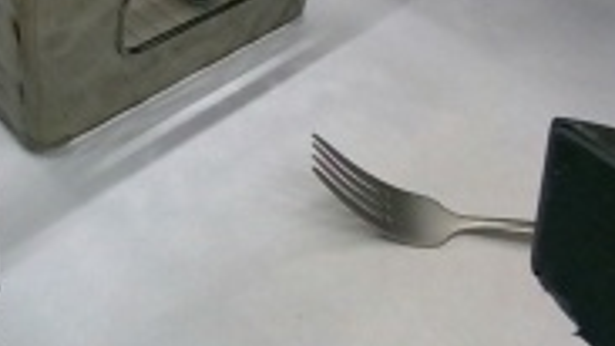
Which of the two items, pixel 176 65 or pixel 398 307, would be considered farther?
pixel 176 65

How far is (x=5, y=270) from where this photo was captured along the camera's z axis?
0.715ft

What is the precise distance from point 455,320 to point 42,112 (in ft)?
0.498

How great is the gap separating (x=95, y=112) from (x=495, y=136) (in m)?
0.163

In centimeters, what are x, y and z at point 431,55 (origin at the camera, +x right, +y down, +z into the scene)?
(5.5, -5.4, 33.8)

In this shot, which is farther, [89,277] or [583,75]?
[583,75]

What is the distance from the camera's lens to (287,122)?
0.289 m

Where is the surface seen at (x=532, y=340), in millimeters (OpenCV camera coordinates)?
(70, 53, 251)

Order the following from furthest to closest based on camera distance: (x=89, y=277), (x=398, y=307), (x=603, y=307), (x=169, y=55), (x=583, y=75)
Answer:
(x=583, y=75)
(x=169, y=55)
(x=398, y=307)
(x=89, y=277)
(x=603, y=307)

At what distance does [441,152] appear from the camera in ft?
0.977

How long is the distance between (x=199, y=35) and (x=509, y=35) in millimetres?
163

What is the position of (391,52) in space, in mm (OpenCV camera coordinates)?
(37, -55, 334)

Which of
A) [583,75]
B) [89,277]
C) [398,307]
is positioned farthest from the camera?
[583,75]

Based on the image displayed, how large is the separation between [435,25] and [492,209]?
110mm

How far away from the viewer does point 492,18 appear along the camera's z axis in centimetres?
37.0

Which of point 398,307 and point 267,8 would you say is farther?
point 267,8

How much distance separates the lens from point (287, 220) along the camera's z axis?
258 mm

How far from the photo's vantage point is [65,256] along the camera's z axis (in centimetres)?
22.7

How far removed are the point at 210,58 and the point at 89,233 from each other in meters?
0.095

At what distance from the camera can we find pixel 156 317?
8.72 inches

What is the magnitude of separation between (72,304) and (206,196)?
6.1 centimetres

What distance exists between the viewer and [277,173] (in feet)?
0.890

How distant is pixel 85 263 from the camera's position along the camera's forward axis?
22.7cm
